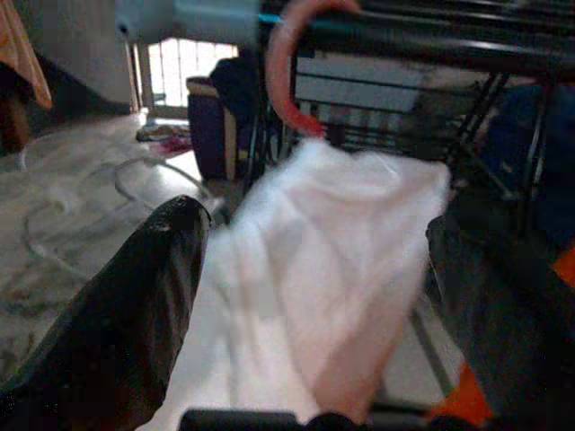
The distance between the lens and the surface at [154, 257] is 0.069 meters.
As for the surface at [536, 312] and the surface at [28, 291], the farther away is the surface at [28, 291].
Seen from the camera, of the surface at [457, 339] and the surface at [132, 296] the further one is the surface at [457, 339].
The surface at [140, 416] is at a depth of 0.068 meters.
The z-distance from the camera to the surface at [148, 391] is 0.068 meters.
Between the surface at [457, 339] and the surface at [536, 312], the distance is 0.027 meters.
